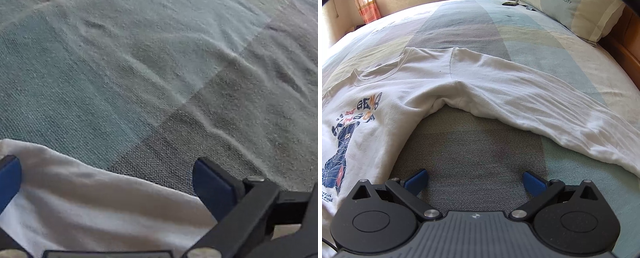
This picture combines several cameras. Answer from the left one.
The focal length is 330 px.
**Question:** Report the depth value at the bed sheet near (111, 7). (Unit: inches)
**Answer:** It's roughly 10.1 in from the lens.

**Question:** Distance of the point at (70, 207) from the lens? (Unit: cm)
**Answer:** The depth is 14.8 cm.

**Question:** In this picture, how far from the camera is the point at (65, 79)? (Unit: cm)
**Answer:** It's 19.7 cm away.

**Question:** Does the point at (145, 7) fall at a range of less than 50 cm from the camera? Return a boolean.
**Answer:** true

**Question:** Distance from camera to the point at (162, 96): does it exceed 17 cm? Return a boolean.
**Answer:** true

